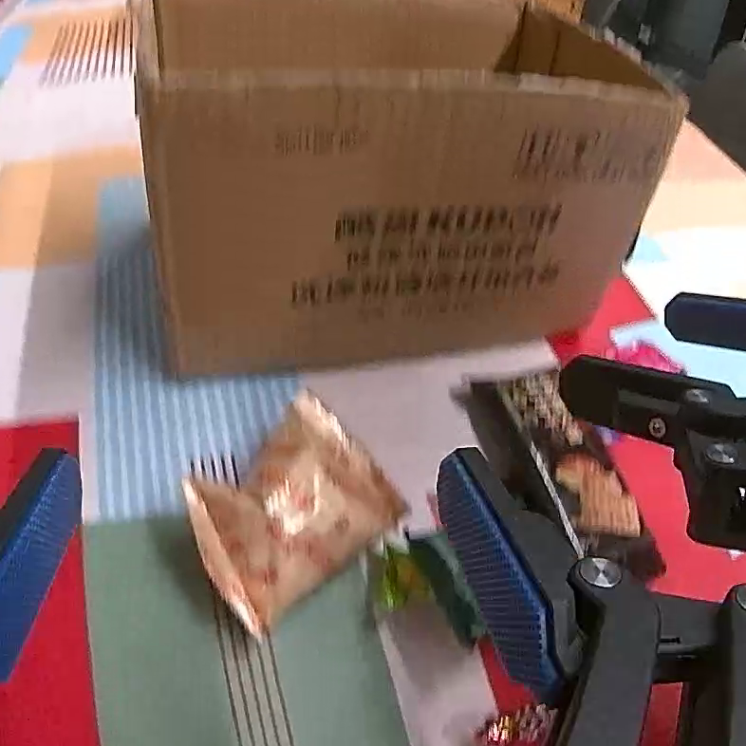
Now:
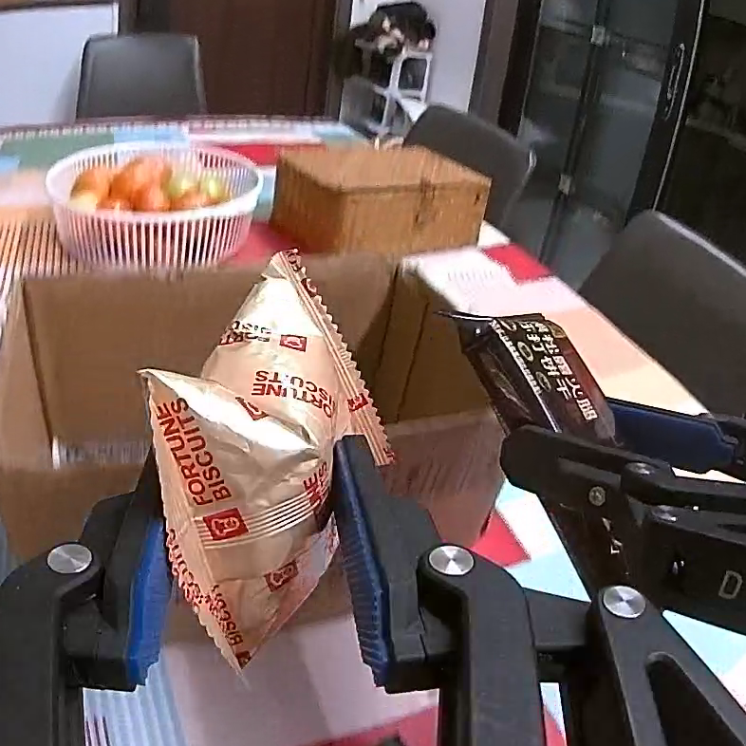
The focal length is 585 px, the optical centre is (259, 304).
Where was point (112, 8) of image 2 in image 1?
out of view
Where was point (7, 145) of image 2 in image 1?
out of view
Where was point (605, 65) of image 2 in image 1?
out of view
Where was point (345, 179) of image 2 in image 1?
out of view
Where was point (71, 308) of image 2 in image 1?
[203, 17]
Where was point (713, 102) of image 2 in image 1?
out of view
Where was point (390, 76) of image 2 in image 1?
out of view
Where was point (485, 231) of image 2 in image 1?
hidden
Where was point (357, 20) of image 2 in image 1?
out of view
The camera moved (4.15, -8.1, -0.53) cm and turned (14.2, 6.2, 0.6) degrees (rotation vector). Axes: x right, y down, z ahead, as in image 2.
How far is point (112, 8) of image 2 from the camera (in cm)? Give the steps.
Match in image 1: out of view, so can't triangulate
Depth by eye: about 174.6 cm
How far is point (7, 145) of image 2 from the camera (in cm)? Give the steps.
Match in image 1: out of view, so can't triangulate
Depth by eye: about 101.0 cm
